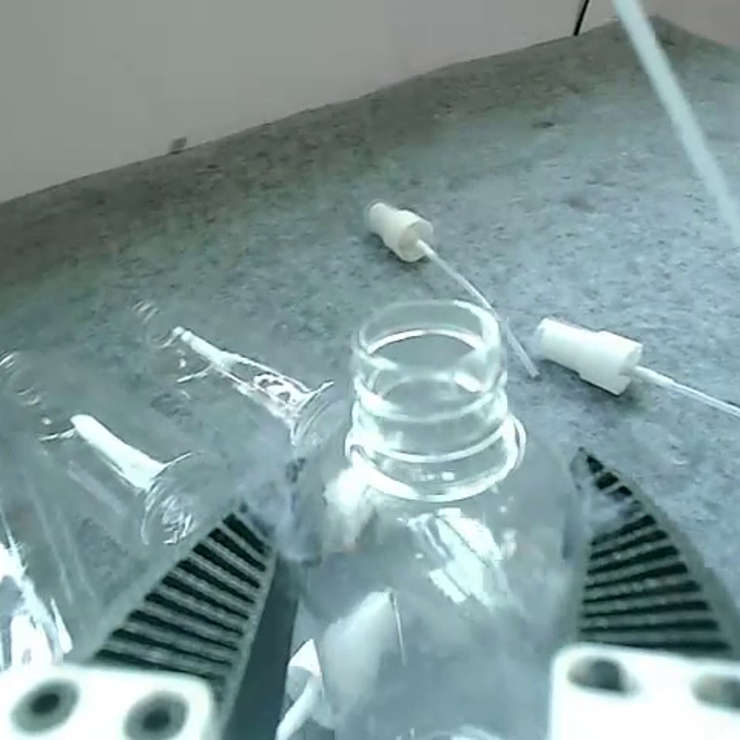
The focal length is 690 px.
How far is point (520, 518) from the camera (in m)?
0.112
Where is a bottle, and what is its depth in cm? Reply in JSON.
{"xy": [454, 515], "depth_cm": 11.3}
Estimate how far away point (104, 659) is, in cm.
8.7
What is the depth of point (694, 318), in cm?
36.2
